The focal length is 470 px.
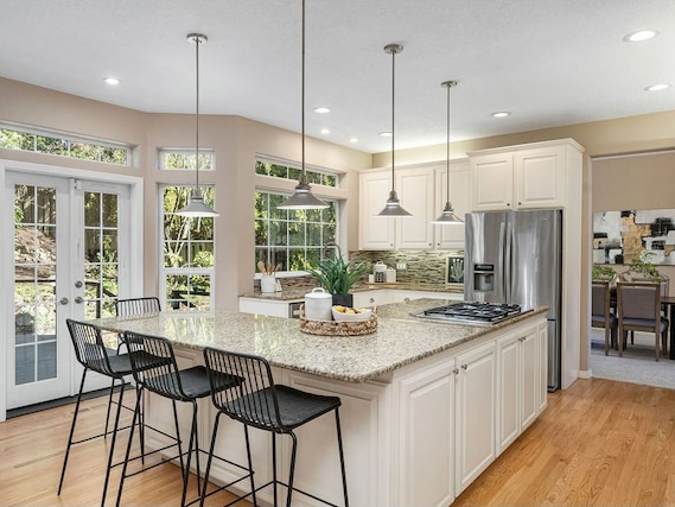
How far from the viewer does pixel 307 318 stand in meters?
2.56

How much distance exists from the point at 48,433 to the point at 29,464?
1.67 ft

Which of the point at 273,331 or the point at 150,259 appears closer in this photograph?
the point at 273,331

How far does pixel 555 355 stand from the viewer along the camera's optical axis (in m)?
4.70

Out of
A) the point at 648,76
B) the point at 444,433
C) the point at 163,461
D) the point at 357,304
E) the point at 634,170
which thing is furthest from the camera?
the point at 634,170

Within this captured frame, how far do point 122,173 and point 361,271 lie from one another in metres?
2.81

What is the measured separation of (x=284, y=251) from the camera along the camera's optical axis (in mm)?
5529

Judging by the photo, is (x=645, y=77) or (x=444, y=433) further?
(x=645, y=77)

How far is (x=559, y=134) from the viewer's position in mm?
5227

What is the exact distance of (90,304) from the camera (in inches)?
169

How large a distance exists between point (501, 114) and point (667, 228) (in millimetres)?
4285

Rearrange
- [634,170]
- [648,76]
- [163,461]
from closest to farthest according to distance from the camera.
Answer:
[163,461] → [648,76] → [634,170]

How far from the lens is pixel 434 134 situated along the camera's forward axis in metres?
5.59

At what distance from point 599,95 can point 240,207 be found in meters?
3.43

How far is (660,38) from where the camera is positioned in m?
3.03

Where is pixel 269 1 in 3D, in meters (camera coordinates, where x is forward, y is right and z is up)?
(2.55, -0.37, 1.36)

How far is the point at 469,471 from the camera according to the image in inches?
102

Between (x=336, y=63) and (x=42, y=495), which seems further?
(x=336, y=63)

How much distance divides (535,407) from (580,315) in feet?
6.48

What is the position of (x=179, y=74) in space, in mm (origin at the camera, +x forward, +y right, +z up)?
(3570, -1206, 1368)

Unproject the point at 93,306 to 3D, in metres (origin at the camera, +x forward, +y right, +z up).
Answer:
(4.32, -2.27, -0.50)

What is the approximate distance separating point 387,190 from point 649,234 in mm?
4321

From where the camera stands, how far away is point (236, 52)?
3.21 metres
